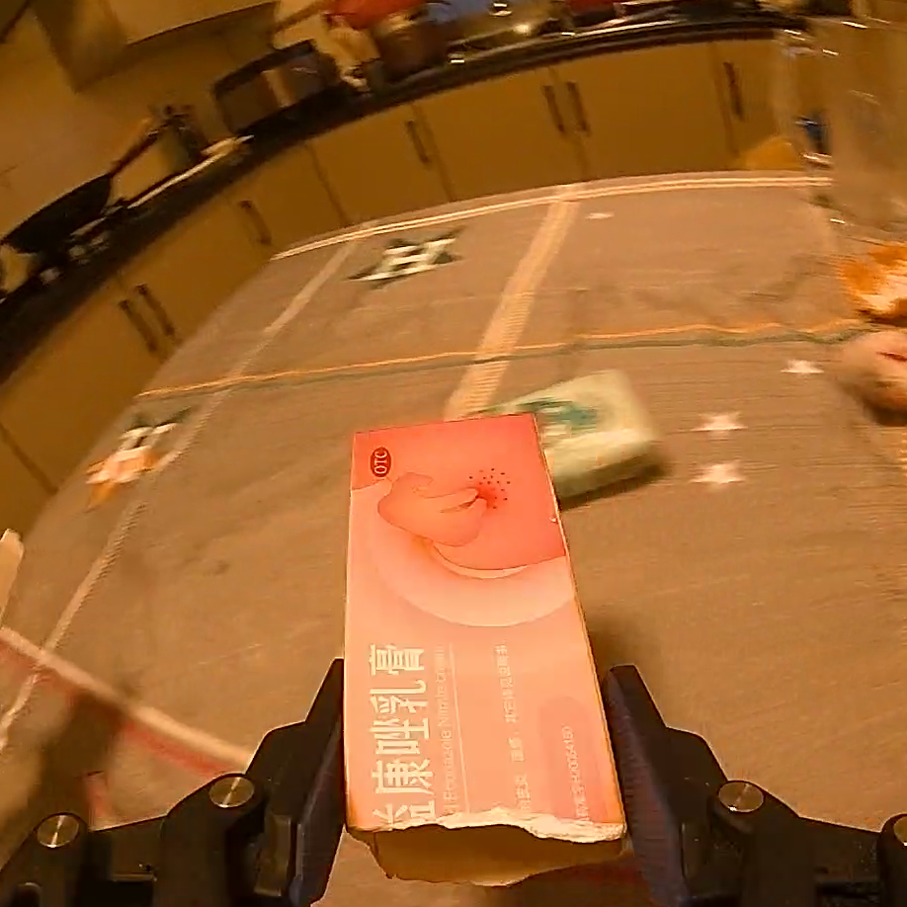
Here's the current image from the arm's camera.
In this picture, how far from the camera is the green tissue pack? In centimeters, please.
about 23.5 cm
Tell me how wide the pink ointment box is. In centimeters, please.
about 4.6 cm
